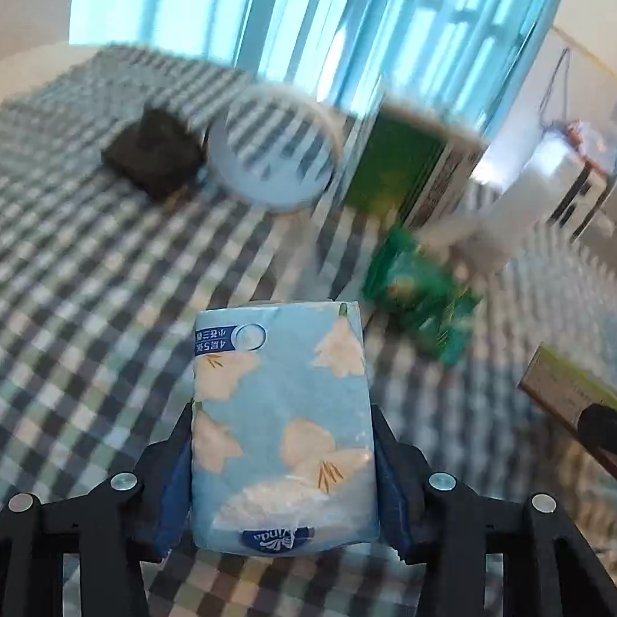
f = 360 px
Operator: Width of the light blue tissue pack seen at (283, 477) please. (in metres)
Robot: 0.051 metres.
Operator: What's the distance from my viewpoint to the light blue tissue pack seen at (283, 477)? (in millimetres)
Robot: 90 millimetres.
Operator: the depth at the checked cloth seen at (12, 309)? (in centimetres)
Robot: 14.6 centimetres.
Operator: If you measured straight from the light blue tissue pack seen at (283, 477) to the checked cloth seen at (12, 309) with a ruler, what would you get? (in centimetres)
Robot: 15.5 centimetres.
